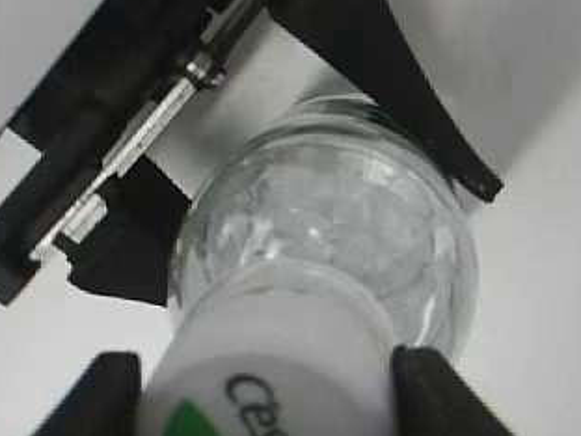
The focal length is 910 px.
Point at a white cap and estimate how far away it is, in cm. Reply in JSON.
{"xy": [267, 427], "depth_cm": 10.1}
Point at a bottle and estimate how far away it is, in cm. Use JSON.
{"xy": [324, 254], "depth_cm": 13.9}
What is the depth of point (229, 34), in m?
0.206
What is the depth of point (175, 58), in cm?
19.1
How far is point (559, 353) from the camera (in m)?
0.275
